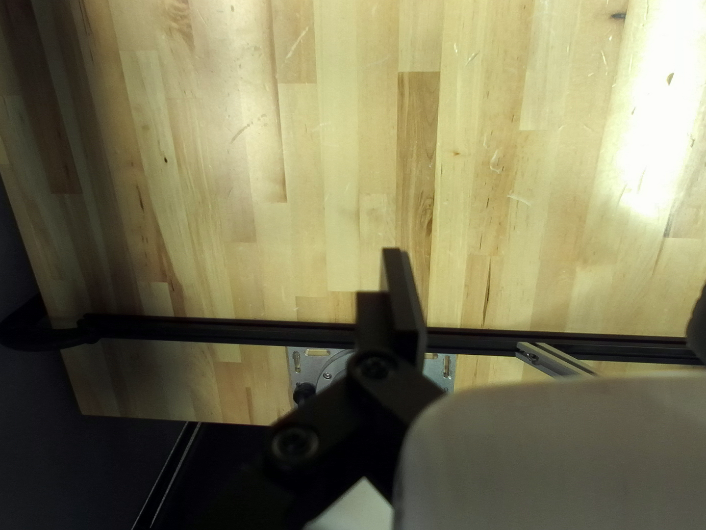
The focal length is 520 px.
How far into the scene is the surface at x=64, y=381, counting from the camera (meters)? 0.664
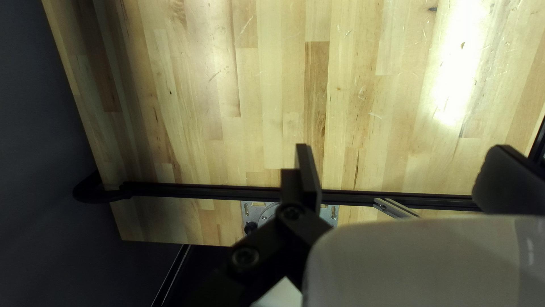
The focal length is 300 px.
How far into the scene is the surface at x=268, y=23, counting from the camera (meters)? 0.438
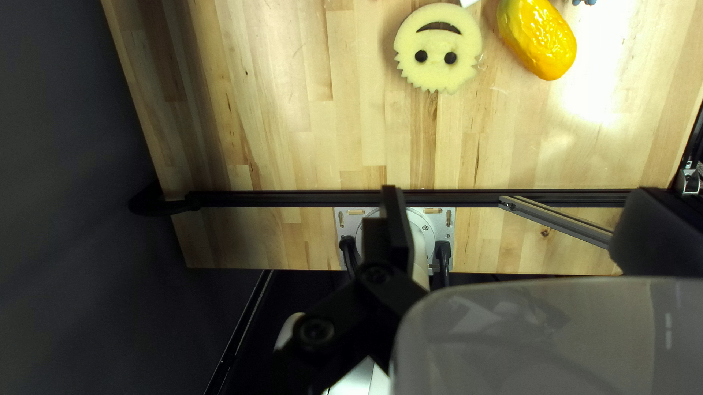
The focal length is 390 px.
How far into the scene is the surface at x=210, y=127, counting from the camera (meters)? 0.577
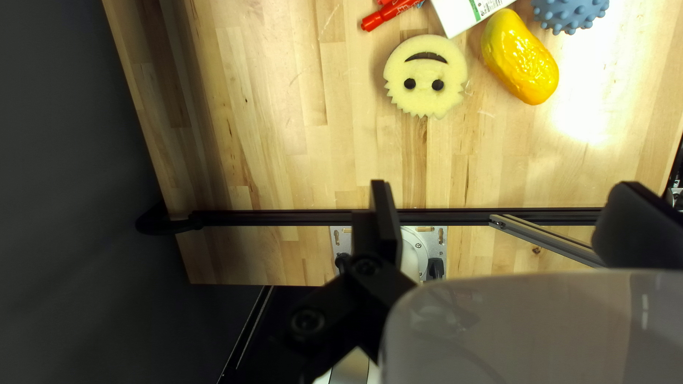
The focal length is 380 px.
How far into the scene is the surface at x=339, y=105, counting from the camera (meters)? 0.535
